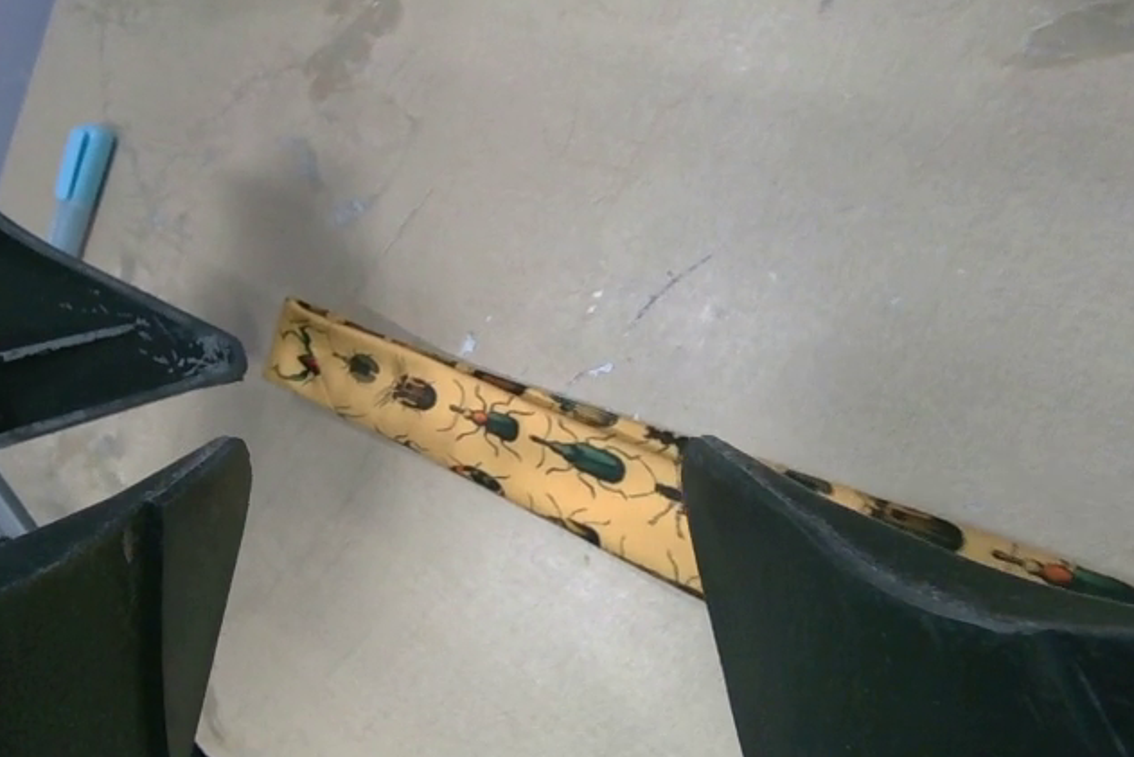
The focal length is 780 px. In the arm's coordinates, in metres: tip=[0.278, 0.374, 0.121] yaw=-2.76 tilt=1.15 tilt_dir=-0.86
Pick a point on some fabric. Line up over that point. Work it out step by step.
Fabric: at (550, 450)
Where the gripper would land: (680, 466)
Gap right in the picture ≈ -0.039 m
Gap up in the picture ≈ 0.006 m
Picture right, in the arm's axes = (cos(yaw), sin(yaw)) = (cos(-2.76), sin(-2.76)) = (-0.928, -0.372)
Picture up, in the arm's axes = (-sin(yaw), cos(yaw)) = (0.372, -0.928)
Move = gap right × picture right + gap up × picture up = -0.039 × (-0.928, -0.372) + 0.006 × (0.372, -0.928) = (0.038, 0.009) m
Target = tip + move = (0.278, 0.374) + (0.038, 0.009) = (0.316, 0.383) m
Distance to move = √(0.038² + 0.009²) = 0.039 m
Lined up already (within 0.02 m)? 0.039 ≥ 0.02, so no
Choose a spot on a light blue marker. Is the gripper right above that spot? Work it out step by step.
Light blue marker: at (90, 142)
Where the gripper would land: (680, 466)
Gap right in the picture ≈ -0.321 m
Gap up in the picture ≈ 0.182 m
Picture right, in the arm's axes = (cos(yaw), sin(yaw)) = (cos(-2.76), sin(-2.76)) = (-0.928, -0.372)
Picture up, in the arm's axes = (-sin(yaw), cos(yaw)) = (0.372, -0.928)
Move = gap right × picture right + gap up × picture up = -0.321 × (-0.928, -0.372) + 0.182 × (0.372, -0.928) = (0.366, -0.049) m
Target = tip + move = (0.278, 0.374) + (0.366, -0.049) = (0.644, 0.325) m
Distance to move = √(0.366² + (-0.049)²) = 0.369 m
Lined up (within 0.02 m)? 0.369 ≥ 0.02, so no
